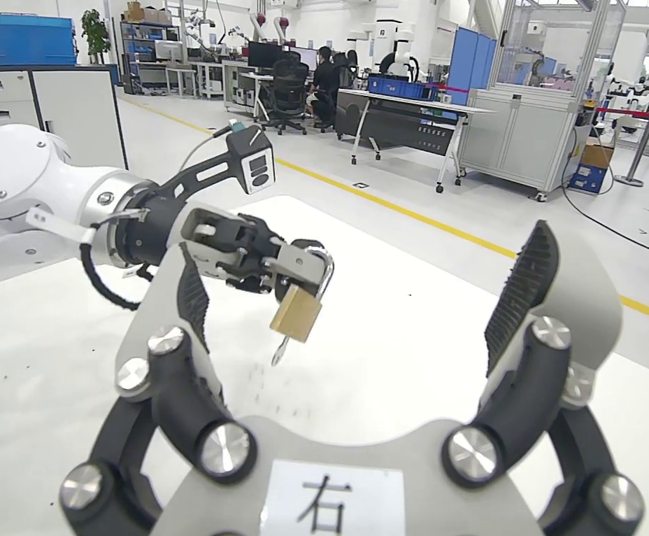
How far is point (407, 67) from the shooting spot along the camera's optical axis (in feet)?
12.92

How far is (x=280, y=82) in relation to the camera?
4.78 meters

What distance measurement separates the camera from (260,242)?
0.817 feet

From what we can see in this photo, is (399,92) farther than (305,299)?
Yes

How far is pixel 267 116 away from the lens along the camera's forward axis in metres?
5.19

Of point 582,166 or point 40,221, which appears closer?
point 40,221

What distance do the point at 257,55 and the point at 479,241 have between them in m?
4.61

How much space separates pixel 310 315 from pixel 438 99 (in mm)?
3402

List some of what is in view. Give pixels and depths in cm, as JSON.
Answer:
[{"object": "key", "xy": [280, 353], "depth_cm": 37.5}, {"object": "lock", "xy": [295, 318], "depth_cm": 25.5}]

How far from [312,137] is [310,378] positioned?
4.87m

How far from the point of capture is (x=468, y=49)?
6.29m

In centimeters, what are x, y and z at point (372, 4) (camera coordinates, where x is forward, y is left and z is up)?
(584.3, -97.5, 528.5)

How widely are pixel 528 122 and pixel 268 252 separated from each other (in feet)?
11.03

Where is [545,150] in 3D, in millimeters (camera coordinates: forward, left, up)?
(2708, -1978, 1034)

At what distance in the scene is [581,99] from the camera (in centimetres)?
239.2

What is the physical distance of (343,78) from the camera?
476.9 centimetres

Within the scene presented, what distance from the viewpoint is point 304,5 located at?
6072mm

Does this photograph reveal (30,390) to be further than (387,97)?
No
